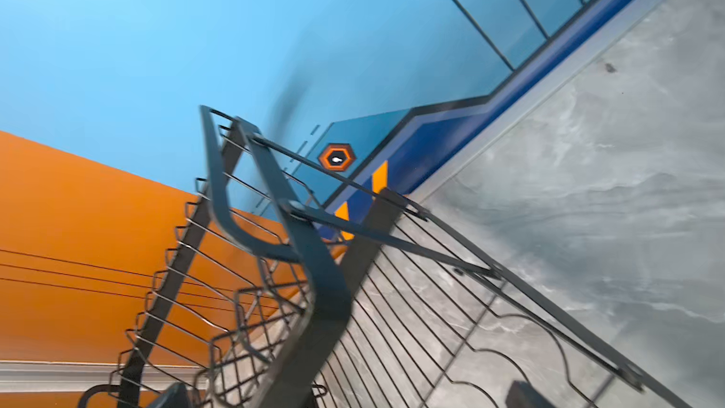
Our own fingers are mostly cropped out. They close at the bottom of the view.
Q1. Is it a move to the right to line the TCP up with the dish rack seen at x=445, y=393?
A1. yes

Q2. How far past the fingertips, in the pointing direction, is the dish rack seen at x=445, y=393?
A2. 146 millimeters

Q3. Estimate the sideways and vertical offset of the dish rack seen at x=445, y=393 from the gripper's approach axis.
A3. right by 93 millimeters / down by 194 millimeters

